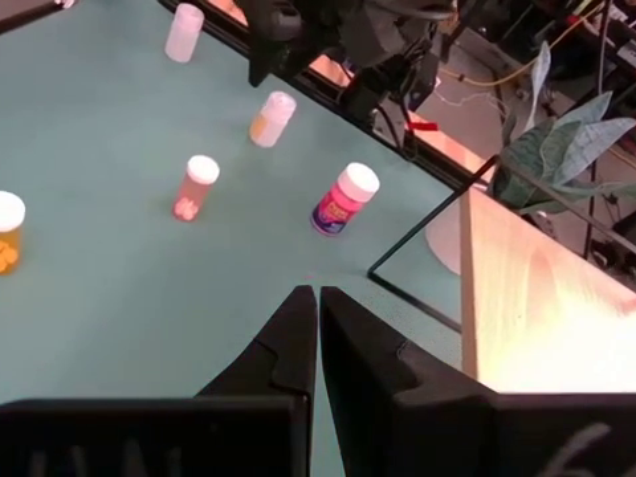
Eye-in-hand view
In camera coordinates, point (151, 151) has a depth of 410 mm.
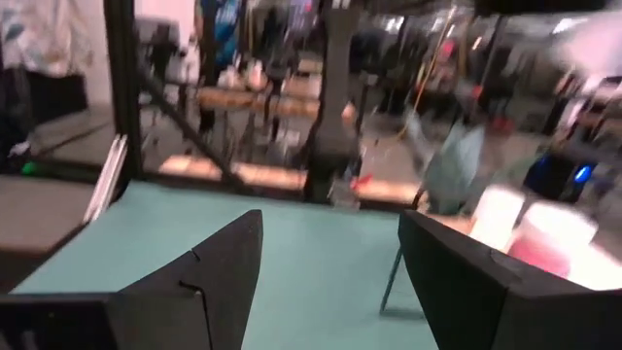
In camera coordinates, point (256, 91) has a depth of 1832 mm.
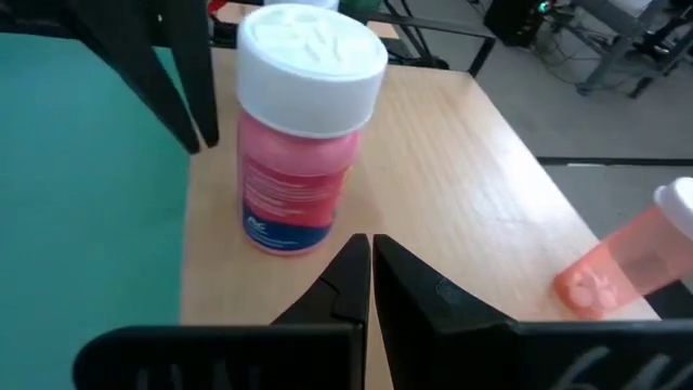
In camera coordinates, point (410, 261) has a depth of 84 mm.
